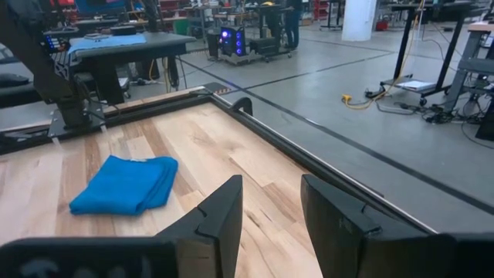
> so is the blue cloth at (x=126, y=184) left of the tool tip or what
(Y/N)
Y.
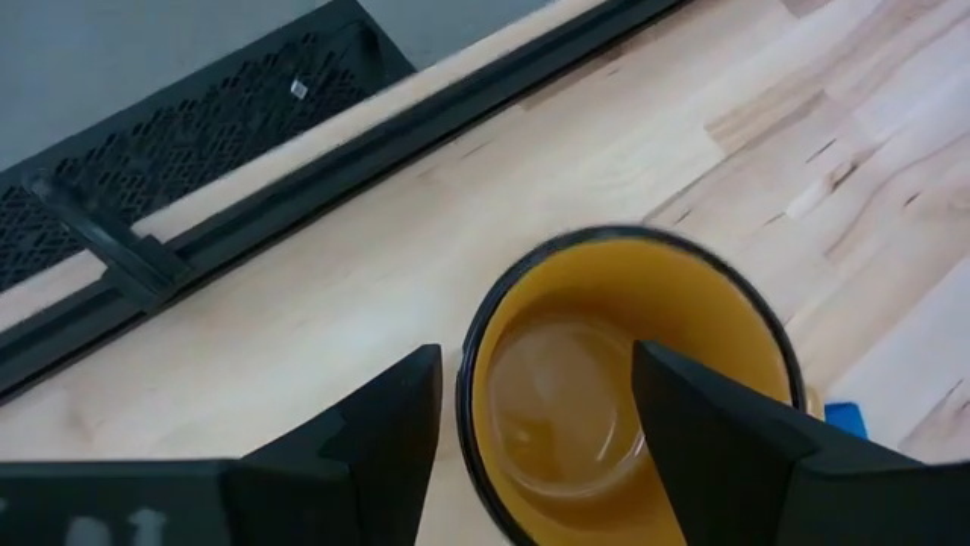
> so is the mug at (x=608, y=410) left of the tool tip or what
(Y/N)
N.
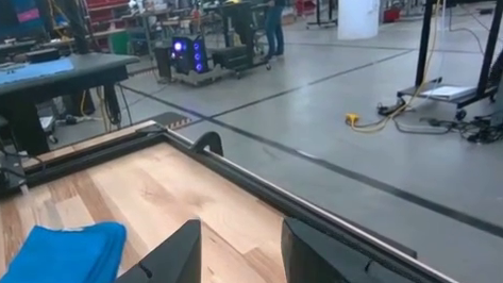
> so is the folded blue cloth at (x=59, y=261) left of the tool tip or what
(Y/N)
Y.
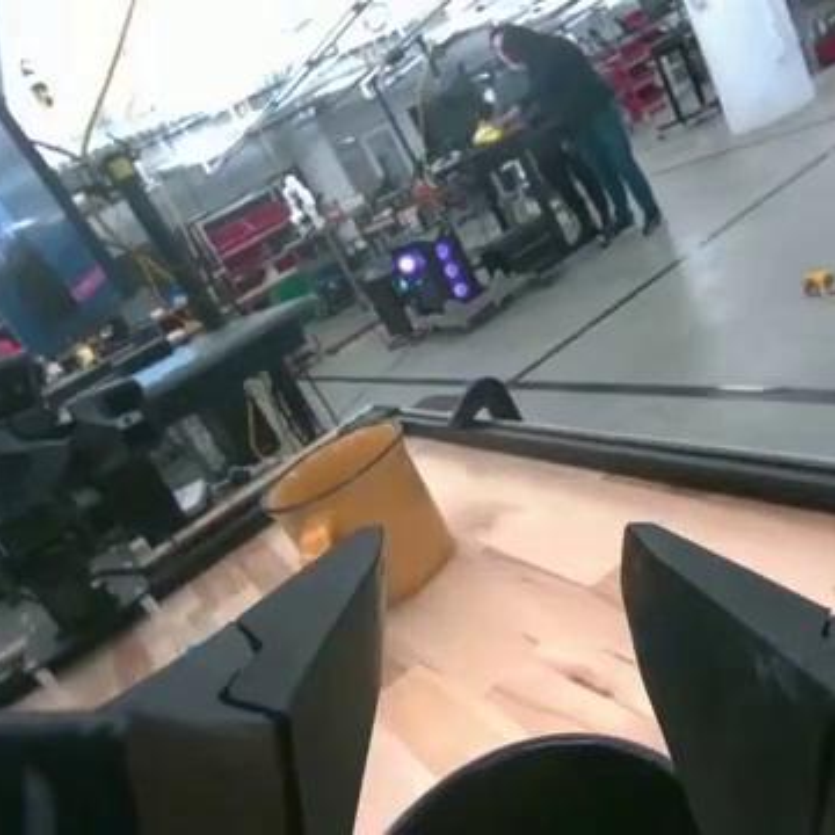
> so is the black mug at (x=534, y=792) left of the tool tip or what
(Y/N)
N.
